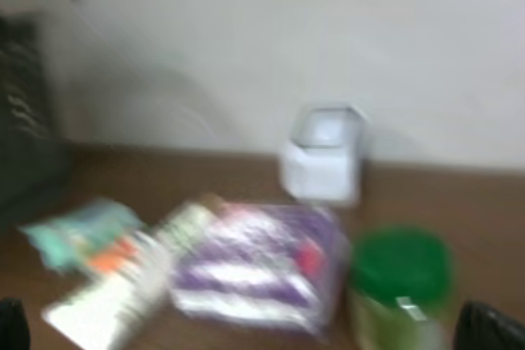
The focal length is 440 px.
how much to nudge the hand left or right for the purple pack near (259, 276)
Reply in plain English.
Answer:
Probably 1.5 centimetres right.
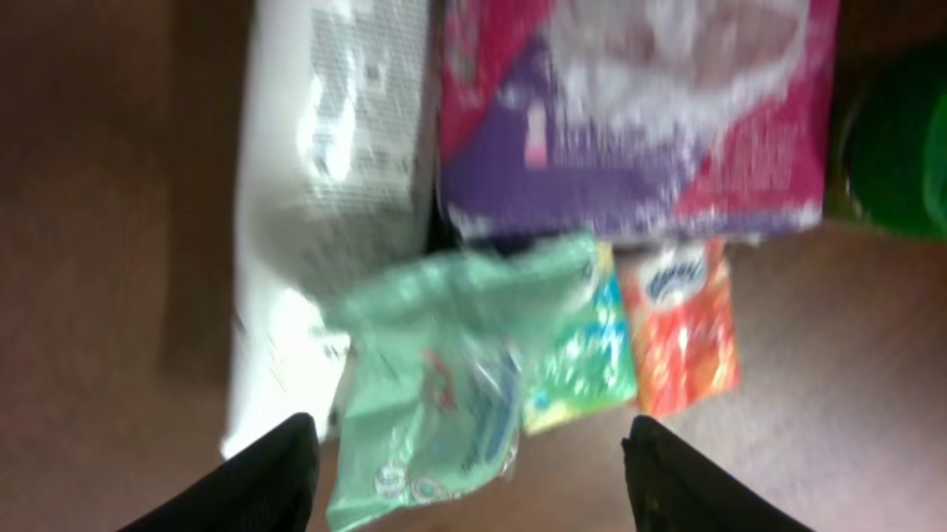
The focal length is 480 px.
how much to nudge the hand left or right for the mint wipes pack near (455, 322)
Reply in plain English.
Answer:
Probably 0.5 centimetres left.
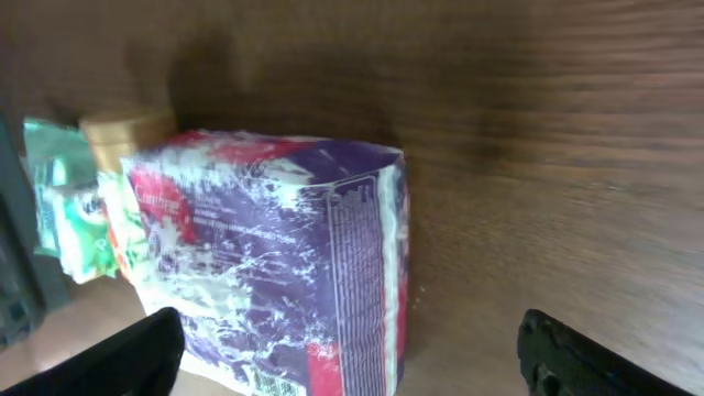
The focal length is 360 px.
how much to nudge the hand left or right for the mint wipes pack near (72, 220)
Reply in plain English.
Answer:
Probably 19.7 centimetres left.
